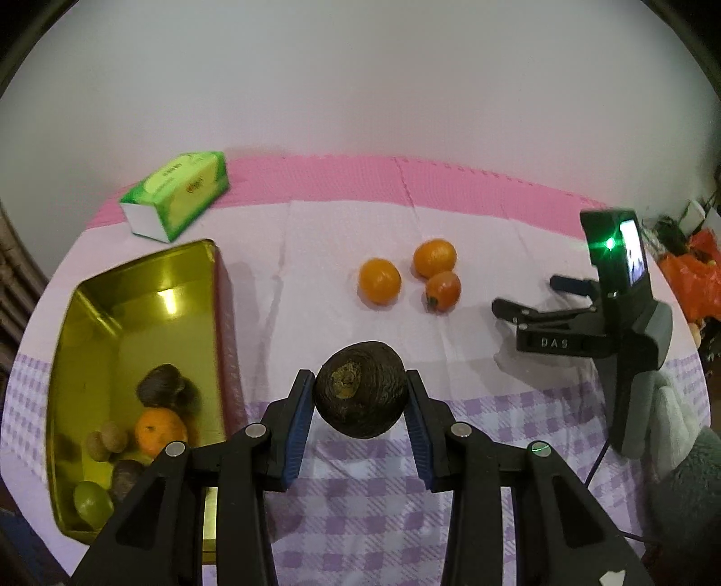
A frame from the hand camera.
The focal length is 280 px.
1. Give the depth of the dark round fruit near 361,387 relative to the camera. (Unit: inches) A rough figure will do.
Its depth is about 4 in.
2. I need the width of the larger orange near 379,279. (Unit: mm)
Something like 32 mm.
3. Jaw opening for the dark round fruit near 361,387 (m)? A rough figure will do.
Close to 0.04 m.
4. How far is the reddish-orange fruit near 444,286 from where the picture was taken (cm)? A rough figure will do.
Looks like 22 cm.
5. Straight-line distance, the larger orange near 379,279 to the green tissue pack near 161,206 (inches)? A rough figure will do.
Close to 10 in.
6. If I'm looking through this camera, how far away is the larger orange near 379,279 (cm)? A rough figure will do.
That's 22 cm.
